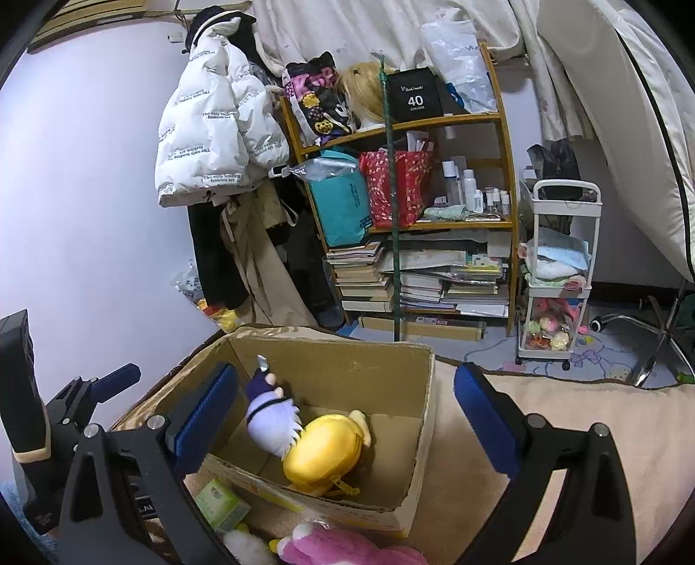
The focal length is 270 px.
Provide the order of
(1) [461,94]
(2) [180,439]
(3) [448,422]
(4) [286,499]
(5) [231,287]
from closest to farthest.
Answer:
(2) [180,439] < (4) [286,499] < (3) [448,422] < (1) [461,94] < (5) [231,287]

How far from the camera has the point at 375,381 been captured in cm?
25.7

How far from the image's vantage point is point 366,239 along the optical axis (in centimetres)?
95.1

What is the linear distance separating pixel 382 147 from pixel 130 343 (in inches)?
50.52

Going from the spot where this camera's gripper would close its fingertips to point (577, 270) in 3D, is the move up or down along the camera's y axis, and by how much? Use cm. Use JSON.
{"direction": "up", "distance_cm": 8.6}

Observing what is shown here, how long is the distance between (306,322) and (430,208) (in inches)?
26.62

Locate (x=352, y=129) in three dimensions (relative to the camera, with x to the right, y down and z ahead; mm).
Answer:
(19, -551, 816)

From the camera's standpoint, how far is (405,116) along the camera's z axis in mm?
668

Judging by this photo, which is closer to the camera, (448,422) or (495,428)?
(495,428)

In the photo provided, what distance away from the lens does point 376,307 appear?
3.429 ft

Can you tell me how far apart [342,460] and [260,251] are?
3.044ft

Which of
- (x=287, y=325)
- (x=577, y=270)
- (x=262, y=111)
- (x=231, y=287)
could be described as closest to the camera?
(x=577, y=270)

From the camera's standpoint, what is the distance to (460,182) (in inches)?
30.76

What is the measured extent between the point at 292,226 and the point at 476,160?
0.776 m

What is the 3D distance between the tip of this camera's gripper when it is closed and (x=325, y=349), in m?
0.136

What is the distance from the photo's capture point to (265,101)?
0.708m

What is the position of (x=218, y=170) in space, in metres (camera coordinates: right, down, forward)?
(-0.361, -0.335, 0.645)

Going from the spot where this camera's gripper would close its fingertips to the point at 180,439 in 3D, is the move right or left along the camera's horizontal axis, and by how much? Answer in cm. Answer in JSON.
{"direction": "left", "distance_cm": 5.1}

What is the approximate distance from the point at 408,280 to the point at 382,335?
272 millimetres

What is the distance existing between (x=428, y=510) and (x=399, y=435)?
0.304 ft

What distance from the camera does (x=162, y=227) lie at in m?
0.978

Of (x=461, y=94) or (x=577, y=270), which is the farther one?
(x=461, y=94)

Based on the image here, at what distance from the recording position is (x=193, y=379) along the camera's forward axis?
25.4cm

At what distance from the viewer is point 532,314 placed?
77.1 cm

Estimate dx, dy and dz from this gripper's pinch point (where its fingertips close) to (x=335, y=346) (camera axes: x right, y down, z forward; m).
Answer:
(-0.011, 0.019, 0.127)

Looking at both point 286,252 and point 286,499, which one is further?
point 286,252

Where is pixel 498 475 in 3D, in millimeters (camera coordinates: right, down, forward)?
(146, 179, 180)
